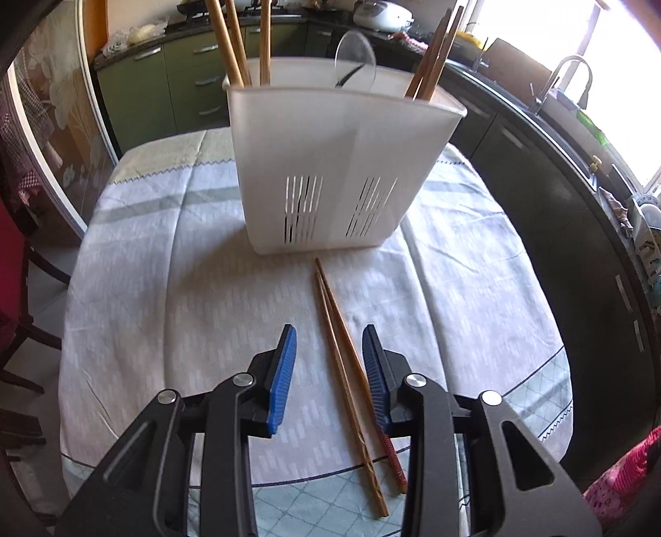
**If you measured from the camera, how much farther would the spot at pixel [276, 105] be than the spot at pixel [154, 428]?
A: 2 cm
B: 5 cm
C: 23 cm
D: 11 cm**
B

**Which is more close to camera, the spot at pixel [393, 398] or the spot at pixel [219, 74]?
A: the spot at pixel [393, 398]
B: the spot at pixel [219, 74]**
A

**What's the camera's distance to the spot at pixel [417, 340]?
A: 21 cm
B: 11 cm
C: 5 cm
D: 3 cm**
A

